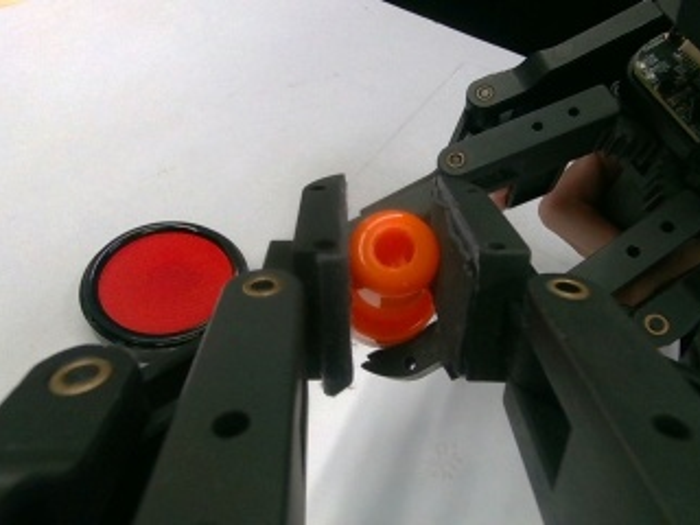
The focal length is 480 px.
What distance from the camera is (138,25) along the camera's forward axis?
14.15 inches

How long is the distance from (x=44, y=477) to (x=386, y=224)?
7.5cm

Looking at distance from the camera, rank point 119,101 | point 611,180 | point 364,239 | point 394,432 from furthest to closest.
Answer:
point 119,101
point 394,432
point 611,180
point 364,239

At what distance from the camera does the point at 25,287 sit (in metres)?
0.205

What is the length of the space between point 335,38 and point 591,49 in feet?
1.032

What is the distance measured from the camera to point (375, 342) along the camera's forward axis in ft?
0.349

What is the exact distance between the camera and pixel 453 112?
14.05 inches

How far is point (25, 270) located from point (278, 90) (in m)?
0.200

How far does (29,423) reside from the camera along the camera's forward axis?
0.051m

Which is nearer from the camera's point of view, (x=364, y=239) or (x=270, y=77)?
(x=364, y=239)

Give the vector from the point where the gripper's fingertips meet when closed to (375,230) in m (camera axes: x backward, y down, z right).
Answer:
(0.005, -0.002, -0.001)

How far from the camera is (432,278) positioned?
0.334 ft

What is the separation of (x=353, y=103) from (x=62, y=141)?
0.185 meters

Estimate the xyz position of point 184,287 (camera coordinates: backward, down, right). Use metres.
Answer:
(-0.204, 0.011, -0.071)

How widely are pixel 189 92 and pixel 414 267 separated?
10.71 inches

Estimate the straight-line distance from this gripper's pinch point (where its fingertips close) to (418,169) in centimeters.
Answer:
20.8

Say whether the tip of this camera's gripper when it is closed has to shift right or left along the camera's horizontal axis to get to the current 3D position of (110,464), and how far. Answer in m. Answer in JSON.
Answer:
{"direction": "left", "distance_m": 0.033}

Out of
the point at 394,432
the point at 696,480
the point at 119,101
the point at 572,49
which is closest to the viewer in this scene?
the point at 696,480

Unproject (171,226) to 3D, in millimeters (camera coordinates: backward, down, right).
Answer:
(-222, -17, -83)

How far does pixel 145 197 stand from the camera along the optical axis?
25.0 centimetres

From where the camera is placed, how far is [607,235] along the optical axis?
15.6 centimetres

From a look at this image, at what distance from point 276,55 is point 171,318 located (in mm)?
251

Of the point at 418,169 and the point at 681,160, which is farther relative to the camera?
the point at 418,169

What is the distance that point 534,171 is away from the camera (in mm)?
137

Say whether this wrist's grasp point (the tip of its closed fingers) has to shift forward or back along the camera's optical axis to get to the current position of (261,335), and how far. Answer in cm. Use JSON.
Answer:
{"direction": "back", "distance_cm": 4.4}

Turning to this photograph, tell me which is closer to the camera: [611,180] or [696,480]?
[696,480]

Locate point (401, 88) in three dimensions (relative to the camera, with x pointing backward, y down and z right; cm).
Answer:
(-36.5, -13.4, 4.0)
